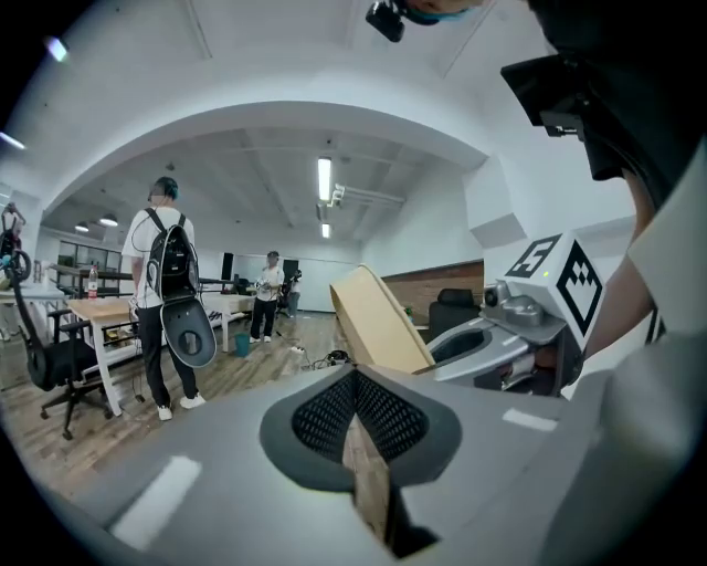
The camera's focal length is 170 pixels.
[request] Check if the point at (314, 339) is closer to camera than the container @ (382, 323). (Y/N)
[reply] N
